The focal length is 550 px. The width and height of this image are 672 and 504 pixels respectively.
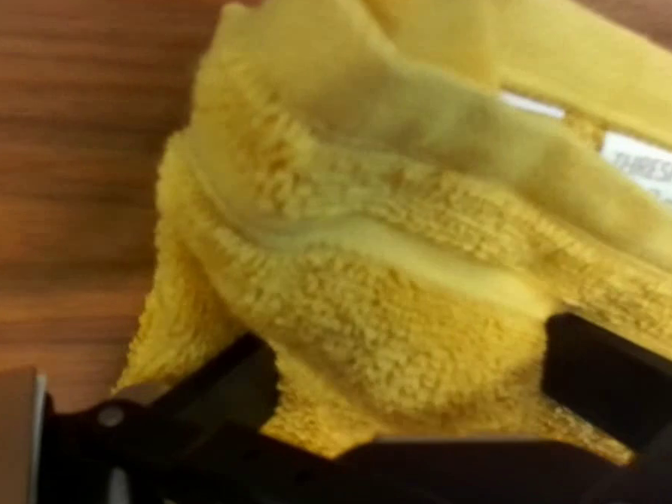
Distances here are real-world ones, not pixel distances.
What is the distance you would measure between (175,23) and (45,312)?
96 millimetres

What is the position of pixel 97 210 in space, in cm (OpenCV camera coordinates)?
(-7.1, -1.2, 16.0)

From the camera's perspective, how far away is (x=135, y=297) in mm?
172

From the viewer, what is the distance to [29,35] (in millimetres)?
141

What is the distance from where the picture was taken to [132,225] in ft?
0.54

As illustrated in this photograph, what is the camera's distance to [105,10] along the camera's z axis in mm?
142

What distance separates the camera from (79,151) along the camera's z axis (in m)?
0.15

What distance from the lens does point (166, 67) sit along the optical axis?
0.15 m

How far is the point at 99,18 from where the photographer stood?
14.2 cm

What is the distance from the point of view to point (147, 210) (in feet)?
0.54

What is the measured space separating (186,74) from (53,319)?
0.09 meters

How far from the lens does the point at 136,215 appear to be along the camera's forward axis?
0.535 feet

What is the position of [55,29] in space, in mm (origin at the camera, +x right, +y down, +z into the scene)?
(-74, -59, 141)

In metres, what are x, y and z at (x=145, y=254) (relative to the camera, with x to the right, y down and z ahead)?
(-0.059, 0.001, 0.168)
